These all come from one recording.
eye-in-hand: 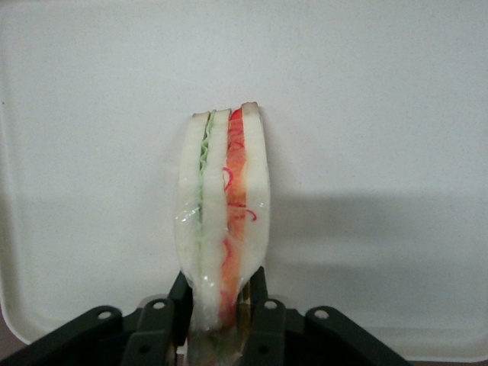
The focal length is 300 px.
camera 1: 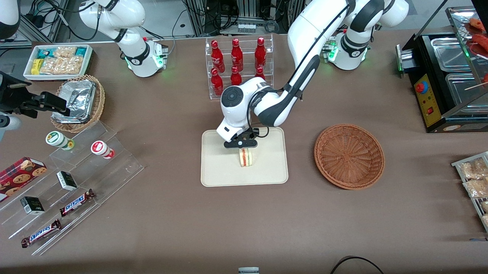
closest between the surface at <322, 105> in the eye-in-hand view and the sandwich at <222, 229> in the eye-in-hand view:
sandwich at <222, 229> in the eye-in-hand view
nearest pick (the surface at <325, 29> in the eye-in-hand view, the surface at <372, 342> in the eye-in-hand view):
surface at <372, 342> in the eye-in-hand view
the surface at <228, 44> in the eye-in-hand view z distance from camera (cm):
20
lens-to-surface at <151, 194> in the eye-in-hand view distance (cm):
22
